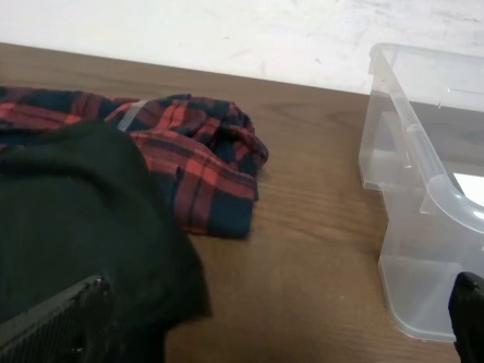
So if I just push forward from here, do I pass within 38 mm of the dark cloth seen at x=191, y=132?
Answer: no
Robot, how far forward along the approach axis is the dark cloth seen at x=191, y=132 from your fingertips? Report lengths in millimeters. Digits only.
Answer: 244
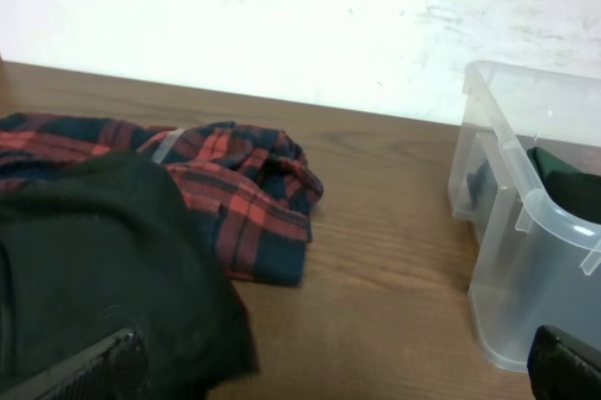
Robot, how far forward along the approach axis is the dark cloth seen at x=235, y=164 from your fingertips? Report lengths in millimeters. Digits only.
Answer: 245
